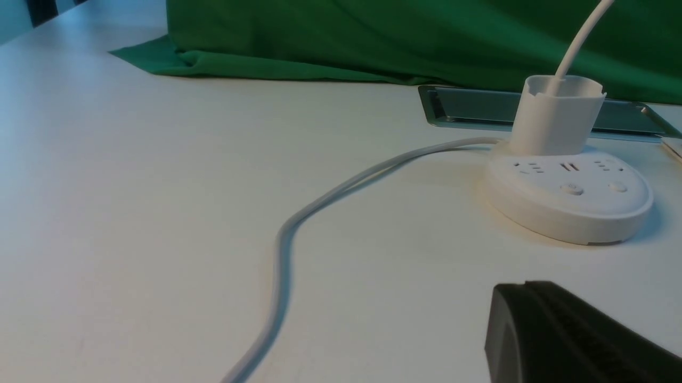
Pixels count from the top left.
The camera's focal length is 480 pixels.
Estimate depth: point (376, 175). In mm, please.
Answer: 437 mm or so.
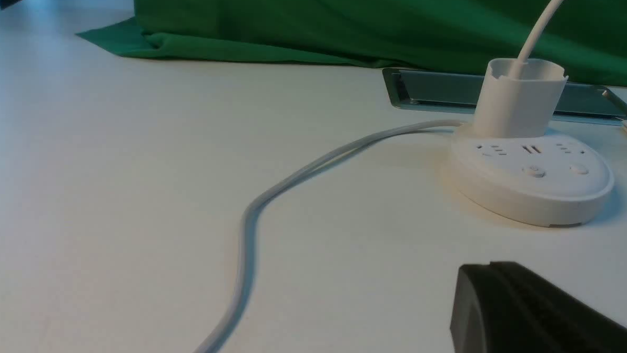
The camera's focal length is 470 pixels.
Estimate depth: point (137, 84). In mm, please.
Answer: 525 mm or so.
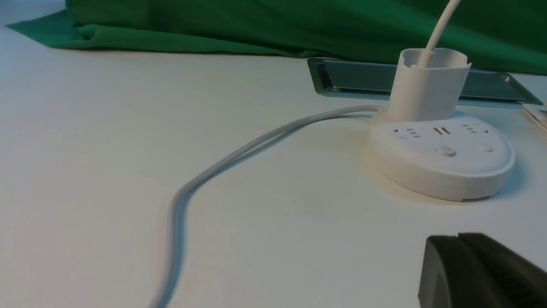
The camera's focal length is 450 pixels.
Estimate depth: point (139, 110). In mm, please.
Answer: 465 mm or so.
